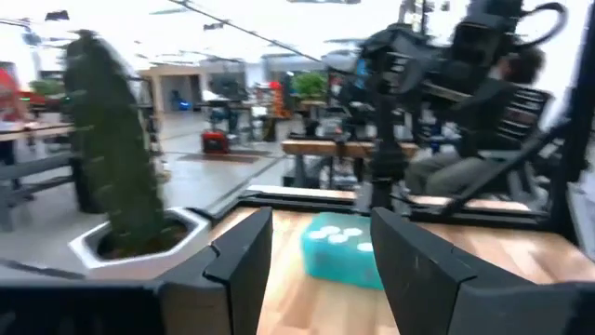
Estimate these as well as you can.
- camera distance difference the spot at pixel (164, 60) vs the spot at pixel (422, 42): 464 centimeters
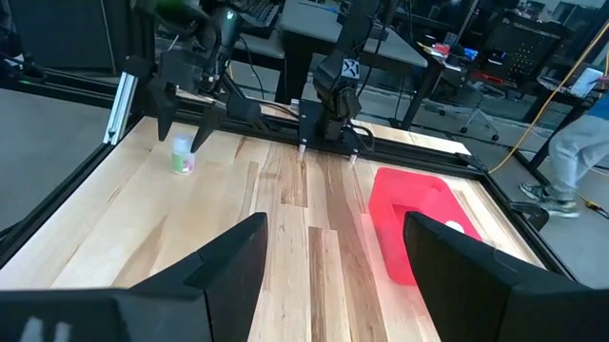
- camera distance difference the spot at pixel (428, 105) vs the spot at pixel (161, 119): 310 centimeters
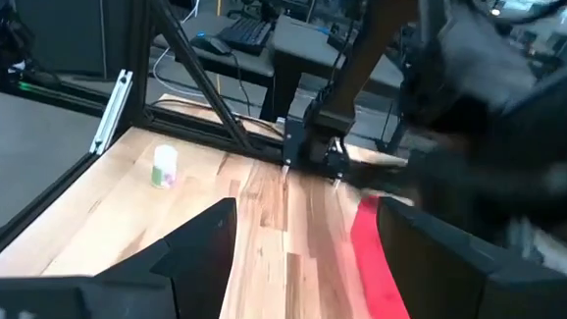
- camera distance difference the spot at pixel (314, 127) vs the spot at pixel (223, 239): 50 centimeters
